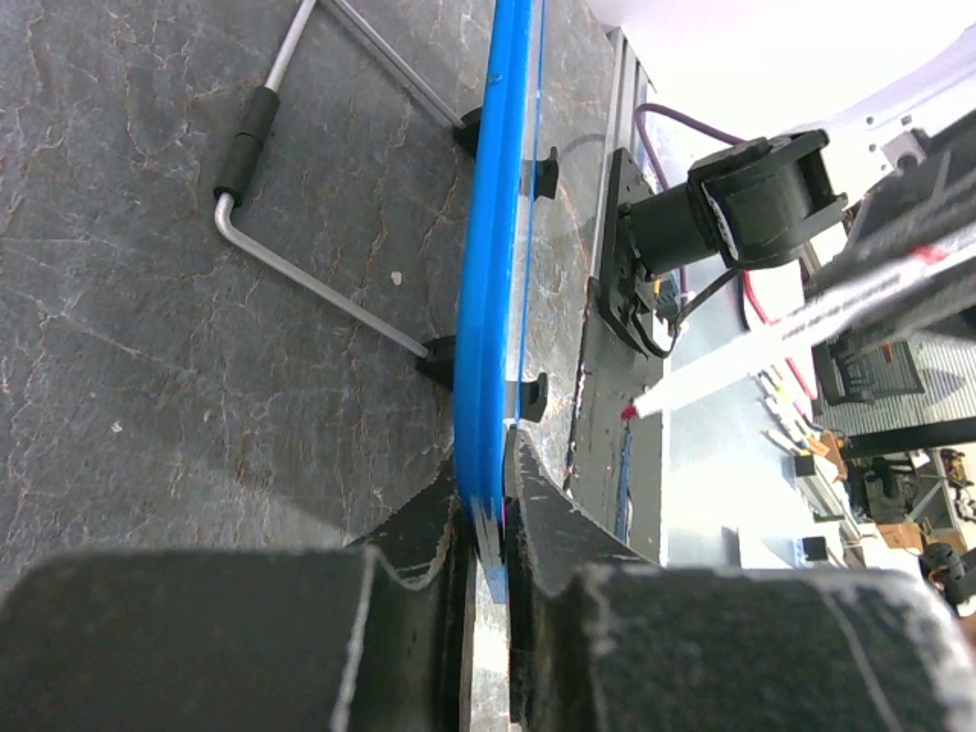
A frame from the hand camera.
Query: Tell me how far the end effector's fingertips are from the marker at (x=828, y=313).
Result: 0.091 m
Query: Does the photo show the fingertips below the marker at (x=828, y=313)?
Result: yes
